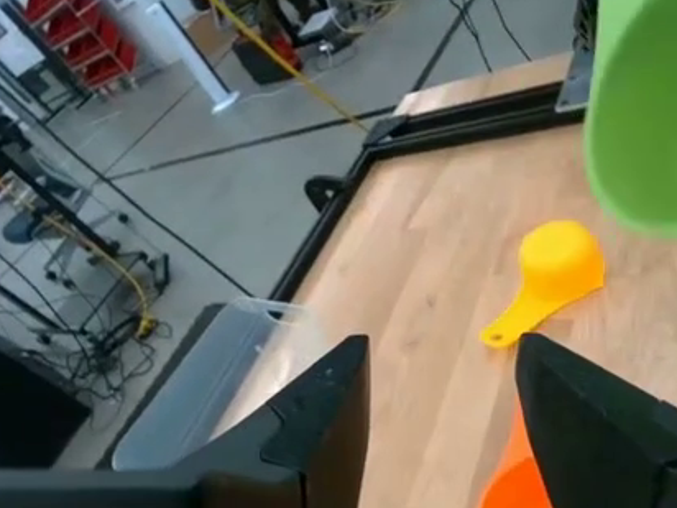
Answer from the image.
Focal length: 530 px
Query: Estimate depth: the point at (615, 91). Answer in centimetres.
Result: 16.6 cm
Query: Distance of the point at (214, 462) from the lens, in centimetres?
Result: 5.9 cm
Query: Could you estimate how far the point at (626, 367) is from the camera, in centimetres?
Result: 37.3 cm
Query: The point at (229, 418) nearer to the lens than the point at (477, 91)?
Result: yes
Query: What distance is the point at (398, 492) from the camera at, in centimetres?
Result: 40.7 cm
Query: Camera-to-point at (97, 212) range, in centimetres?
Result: 369.1 cm
